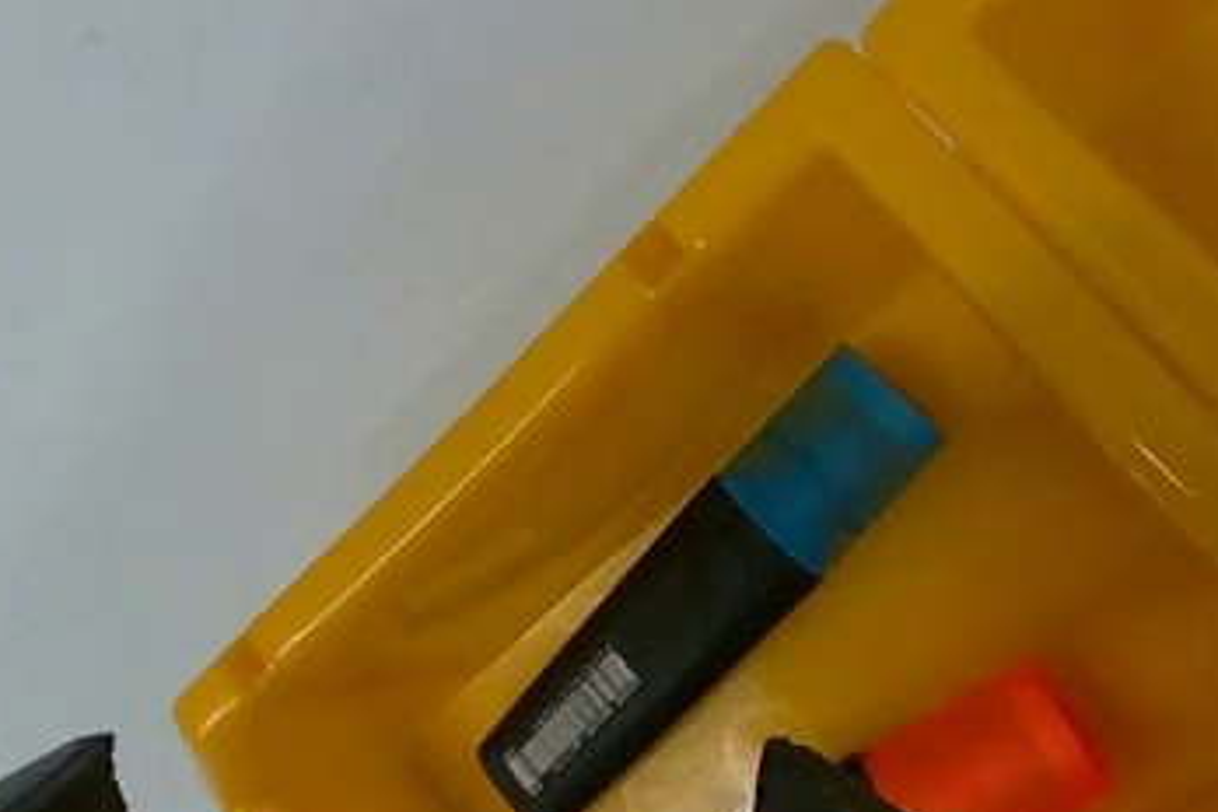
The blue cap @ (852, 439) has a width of 3 cm.
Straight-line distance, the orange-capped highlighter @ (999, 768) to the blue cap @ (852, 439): 6 cm.
